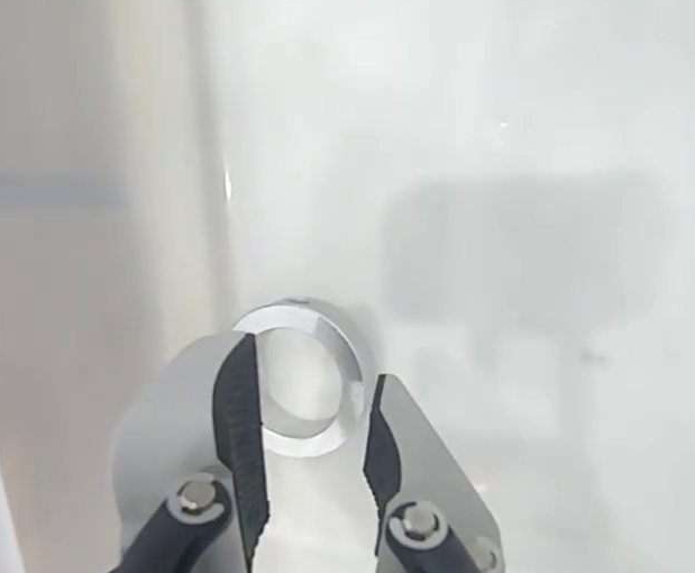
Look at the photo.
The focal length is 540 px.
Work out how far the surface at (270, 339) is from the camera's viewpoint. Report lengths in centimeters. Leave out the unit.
17.4
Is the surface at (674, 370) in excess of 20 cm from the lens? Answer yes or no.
no
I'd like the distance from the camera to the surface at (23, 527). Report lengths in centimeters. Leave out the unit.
10.4
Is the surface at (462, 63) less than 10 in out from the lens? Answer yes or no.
yes
